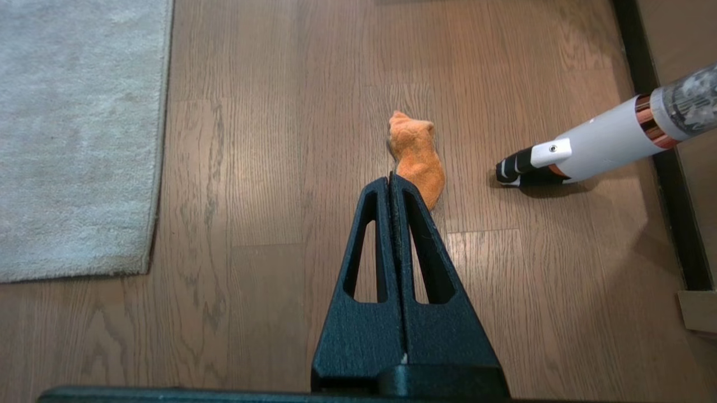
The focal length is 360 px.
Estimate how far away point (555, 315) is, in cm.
59.0
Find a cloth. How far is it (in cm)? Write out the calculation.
Location: (415, 153)
Edges: (397, 164), (438, 155)
Size in the image = √((438 − 397)² + (164 − 155)²) = 42 px
True size ≈ 7.0 cm
Depth = focal length × true size / size in the image = 360 × 7.0 / 42 = 60.0 cm
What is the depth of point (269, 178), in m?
0.67
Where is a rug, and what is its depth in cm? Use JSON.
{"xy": [73, 129], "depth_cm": 70.4}
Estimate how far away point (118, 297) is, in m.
0.63
